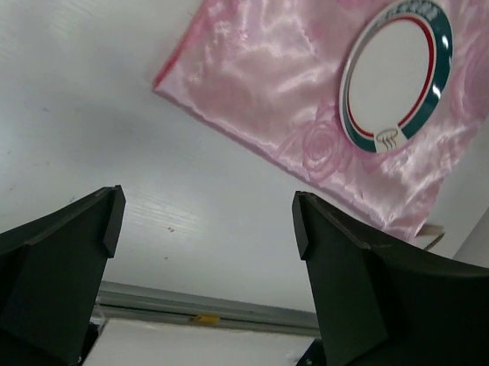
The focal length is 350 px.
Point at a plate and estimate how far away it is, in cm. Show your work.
Location: (398, 67)
Edges: (359, 147), (432, 1)
Span in the image = √((432 − 359)² + (147 − 1)²) = 163 px
Physical span ≈ 20.2 cm
Distance from the camera = focal length × physical span ÷ span in the image = 350 × 20.2 ÷ 163 = 43.4 cm
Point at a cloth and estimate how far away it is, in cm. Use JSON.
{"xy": [253, 68], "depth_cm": 36.1}
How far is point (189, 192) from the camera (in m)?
0.40
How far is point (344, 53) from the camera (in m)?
0.40
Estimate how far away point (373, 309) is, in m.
0.08
